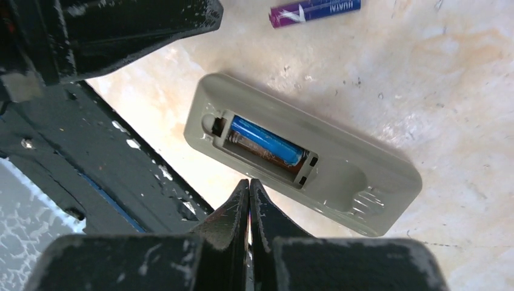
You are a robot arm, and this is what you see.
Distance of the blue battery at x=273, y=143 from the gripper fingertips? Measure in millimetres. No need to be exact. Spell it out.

twenty-seven millimetres

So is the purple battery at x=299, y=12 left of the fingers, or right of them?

right

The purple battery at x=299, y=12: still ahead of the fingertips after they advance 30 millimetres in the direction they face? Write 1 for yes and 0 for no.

1

